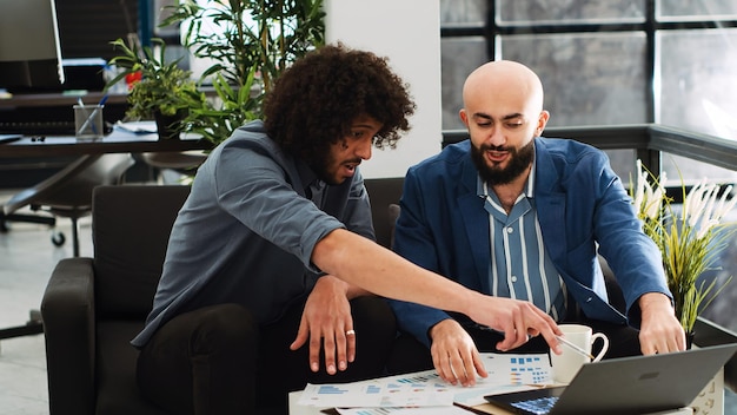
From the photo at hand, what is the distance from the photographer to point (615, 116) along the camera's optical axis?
17.8 feet

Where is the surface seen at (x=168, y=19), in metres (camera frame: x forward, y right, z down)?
(3.86, -0.70, -0.66)

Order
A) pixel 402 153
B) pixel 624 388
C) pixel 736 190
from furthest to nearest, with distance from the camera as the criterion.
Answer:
pixel 736 190 → pixel 402 153 → pixel 624 388

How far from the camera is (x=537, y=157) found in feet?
8.87

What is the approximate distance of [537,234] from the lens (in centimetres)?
267

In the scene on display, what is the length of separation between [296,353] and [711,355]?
988 millimetres

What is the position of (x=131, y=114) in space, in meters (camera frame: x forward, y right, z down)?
(4.05, -0.88, -0.34)

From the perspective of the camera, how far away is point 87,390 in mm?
2598

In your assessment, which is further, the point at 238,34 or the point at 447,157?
the point at 238,34

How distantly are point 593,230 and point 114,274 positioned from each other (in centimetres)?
130

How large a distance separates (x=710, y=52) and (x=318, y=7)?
2.57 meters

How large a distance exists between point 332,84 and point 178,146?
1.87 metres

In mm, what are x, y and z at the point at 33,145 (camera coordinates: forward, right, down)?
(4129, -1263, -233)

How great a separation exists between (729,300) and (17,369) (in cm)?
347

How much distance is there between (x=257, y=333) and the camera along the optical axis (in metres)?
2.35

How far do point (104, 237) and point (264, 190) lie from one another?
971mm

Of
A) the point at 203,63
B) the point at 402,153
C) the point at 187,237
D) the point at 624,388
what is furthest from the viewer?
the point at 203,63

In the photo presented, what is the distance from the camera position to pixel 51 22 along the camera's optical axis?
4512mm

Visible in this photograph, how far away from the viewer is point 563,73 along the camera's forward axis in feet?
17.6

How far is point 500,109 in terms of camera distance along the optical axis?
2619mm

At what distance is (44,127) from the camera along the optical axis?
453 cm

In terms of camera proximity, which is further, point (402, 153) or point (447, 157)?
point (402, 153)
